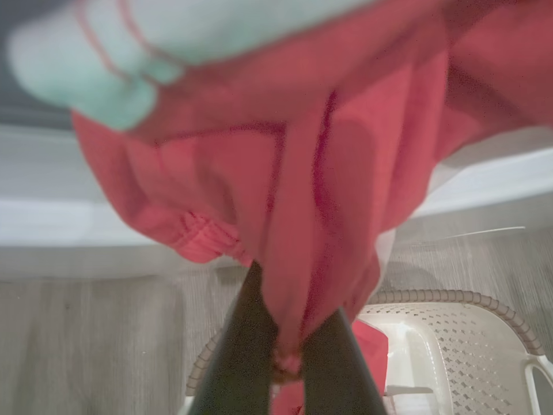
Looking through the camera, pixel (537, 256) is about 16.0 inches away.
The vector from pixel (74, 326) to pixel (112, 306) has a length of 2.5 inches.
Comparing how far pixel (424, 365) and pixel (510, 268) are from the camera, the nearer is pixel (424, 365).
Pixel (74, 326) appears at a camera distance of 16.7 inches.
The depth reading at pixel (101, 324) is 16.5 inches.
